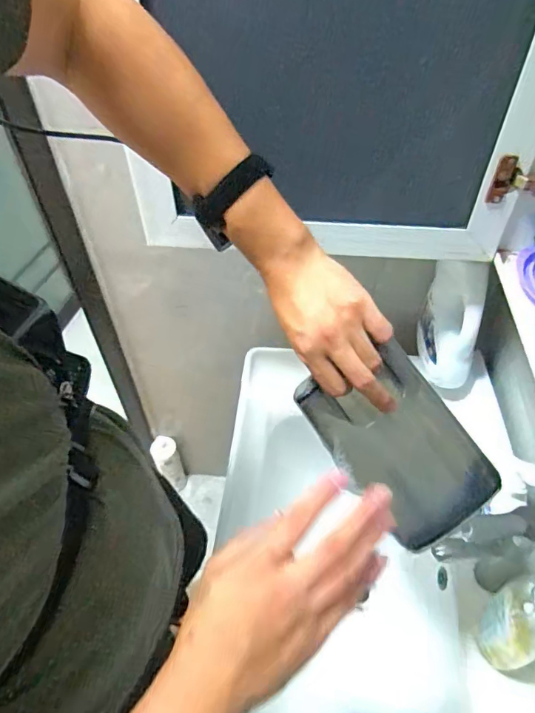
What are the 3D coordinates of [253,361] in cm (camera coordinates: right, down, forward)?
(-2.4, 0.5, 92.9)

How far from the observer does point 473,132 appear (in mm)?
547

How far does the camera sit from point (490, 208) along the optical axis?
0.57 m

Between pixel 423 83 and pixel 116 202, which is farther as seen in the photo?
pixel 116 202

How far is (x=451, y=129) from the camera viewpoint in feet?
1.80

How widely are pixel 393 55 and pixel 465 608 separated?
0.73 meters

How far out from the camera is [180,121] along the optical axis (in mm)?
360

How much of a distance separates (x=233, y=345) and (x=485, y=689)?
0.73 m

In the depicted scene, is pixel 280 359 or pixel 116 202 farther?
pixel 280 359

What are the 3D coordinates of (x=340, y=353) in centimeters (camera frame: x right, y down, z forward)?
(6.7, -0.4, 40.4)

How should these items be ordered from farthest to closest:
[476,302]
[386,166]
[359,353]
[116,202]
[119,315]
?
[119,315]
[116,202]
[476,302]
[386,166]
[359,353]

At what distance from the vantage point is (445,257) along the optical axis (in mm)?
627

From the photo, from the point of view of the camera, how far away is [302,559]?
327 mm

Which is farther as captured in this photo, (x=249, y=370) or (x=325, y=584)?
(x=249, y=370)

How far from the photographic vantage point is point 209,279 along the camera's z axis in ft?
3.07

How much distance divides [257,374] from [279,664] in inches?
24.60

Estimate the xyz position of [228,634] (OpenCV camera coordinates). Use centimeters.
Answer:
(-2.4, 18.4, 31.7)

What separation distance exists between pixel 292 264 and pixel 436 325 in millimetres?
502

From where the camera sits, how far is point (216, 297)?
96.7 centimetres

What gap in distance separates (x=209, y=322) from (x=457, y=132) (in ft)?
2.05

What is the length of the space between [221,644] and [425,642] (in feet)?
1.61

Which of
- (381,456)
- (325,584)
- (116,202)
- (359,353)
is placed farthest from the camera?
(116,202)

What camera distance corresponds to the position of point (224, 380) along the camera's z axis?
1.13m
